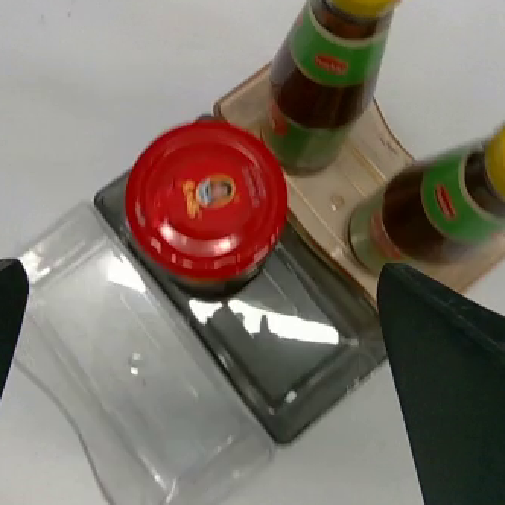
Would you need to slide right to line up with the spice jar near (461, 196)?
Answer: yes
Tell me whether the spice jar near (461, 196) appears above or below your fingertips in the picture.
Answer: above
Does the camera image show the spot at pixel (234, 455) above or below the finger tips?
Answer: below
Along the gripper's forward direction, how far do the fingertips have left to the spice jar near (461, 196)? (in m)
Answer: 0.062
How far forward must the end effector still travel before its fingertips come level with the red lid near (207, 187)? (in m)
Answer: 0.074
